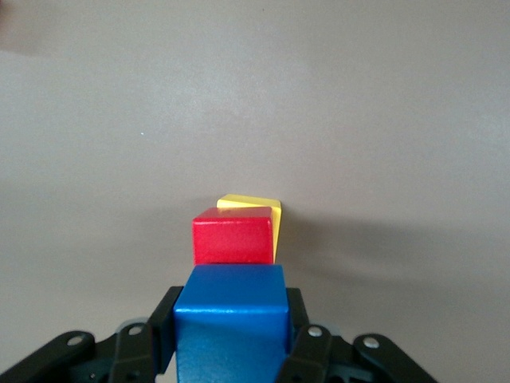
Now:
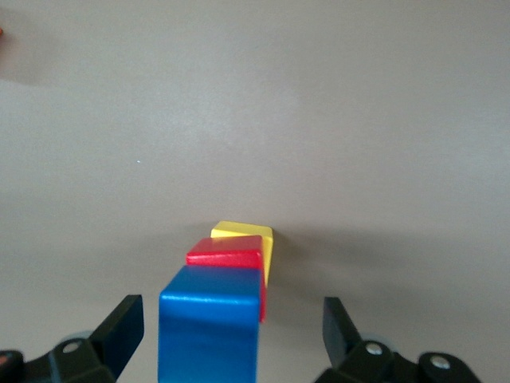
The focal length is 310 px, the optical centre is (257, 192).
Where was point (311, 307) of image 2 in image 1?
[322, 283]
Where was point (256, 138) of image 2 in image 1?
[263, 107]
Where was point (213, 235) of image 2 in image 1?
[219, 205]
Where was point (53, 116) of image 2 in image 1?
[54, 87]
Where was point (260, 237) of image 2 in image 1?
[269, 208]
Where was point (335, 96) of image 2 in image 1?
[347, 60]
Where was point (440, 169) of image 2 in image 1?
[459, 137]
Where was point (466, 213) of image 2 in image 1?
[486, 184]
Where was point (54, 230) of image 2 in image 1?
[59, 205]
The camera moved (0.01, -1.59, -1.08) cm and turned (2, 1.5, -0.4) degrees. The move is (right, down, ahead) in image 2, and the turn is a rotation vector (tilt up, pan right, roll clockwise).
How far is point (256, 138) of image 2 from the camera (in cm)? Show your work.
Same point in image 1: (263, 107)
Lens distortion: small
With the camera's turn undone = (263, 107) rotated by (-2, -1.5, 0.4) degrees = (255, 119)
Shift in y = 119 − 138 = -19 px
Pixels from centre = 119 − 192 = -73 px
Depth = (focal length × move down − pixels from centre × move ahead) ÷ shift = (310 × (-1.59) − (-73) × (-1.08)) ÷ (-19) = (-492.9 − 78.84) ÷ (-19) = -571.74 ÷ (-19) = 30.1 cm
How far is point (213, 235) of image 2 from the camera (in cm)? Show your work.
Same point in image 1: (219, 205)
Lens distortion: small
With the camera's turn undone = (219, 205) rotated by (-2, -1.5, 0.4) degrees = (211, 216)
Shift in y = 216 − 235 = -19 px
Pixels from centre = 216 − 192 = 24 px
Depth = (focal length × move down − pixels from centre × move ahead) ÷ shift = (310 × (-1.59) − 24 × (-1.08)) ÷ (-19) = (-492.9 − (-25.92)) ÷ (-19) = -466.98 ÷ (-19) = 24.6 cm
